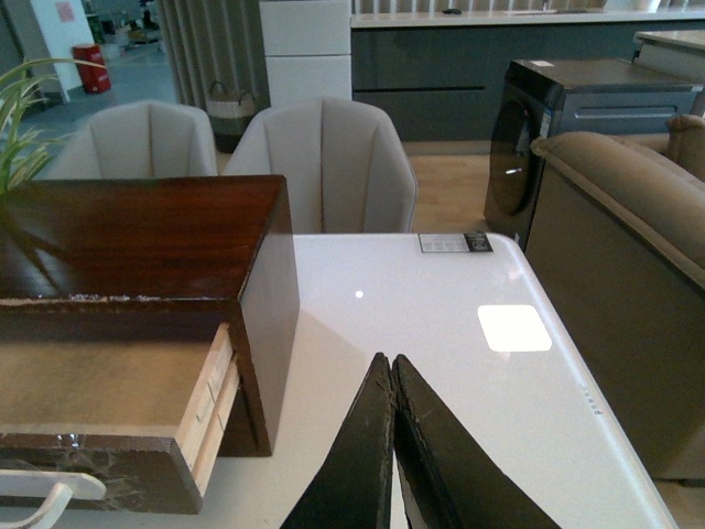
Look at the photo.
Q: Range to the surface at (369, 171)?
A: 1154 millimetres
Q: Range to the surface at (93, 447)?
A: 256 millimetres
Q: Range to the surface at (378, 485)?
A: 63 millimetres
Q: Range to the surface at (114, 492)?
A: 280 millimetres
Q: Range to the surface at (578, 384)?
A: 564 millimetres
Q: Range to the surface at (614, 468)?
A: 465 millimetres
